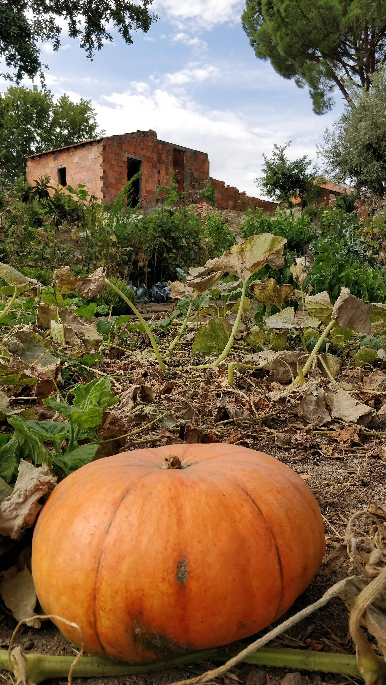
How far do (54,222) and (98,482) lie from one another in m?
6.30

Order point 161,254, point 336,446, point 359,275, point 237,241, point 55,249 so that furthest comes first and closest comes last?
point 237,241 → point 161,254 → point 55,249 → point 359,275 → point 336,446

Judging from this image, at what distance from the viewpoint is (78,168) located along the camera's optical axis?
16797mm

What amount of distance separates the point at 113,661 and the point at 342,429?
55.5 inches

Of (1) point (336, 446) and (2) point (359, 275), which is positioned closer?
(1) point (336, 446)

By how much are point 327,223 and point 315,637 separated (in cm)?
902

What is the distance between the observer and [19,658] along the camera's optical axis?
75 cm

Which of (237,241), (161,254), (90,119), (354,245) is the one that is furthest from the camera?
(90,119)

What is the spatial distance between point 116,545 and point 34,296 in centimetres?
179

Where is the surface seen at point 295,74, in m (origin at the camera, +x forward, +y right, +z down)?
(25.67, 5.46, -14.24)

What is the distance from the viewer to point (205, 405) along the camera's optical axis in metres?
2.14

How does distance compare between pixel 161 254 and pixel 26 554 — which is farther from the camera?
pixel 161 254

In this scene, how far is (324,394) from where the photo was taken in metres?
2.08

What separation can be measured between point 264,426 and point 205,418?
250mm

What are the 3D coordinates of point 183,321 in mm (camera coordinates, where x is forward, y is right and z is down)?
(3266, -66, -141)

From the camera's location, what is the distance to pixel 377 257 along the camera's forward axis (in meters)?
6.20

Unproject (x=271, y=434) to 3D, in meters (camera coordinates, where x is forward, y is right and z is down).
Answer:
(1.95, 0.32, 0.37)

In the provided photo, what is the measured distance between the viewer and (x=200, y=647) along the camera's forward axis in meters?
0.81

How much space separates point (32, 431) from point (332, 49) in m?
27.4

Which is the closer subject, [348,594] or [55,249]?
[348,594]

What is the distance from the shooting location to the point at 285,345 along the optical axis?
2791mm

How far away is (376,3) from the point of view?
2086 centimetres

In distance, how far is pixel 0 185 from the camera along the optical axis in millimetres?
15539
